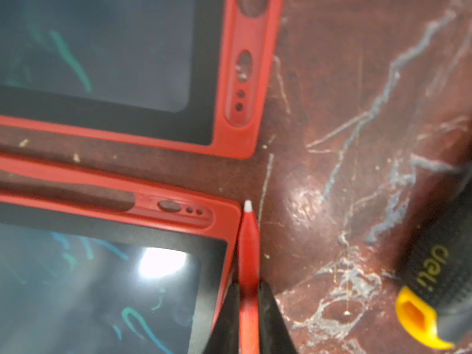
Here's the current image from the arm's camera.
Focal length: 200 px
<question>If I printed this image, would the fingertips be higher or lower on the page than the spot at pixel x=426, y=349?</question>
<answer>higher</answer>
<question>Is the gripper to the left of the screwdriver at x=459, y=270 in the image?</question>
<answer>yes</answer>
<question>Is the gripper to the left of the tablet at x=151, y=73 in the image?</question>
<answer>no</answer>
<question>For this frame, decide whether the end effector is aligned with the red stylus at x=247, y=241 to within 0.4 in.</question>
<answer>no</answer>
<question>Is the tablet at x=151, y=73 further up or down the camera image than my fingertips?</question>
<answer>up</answer>
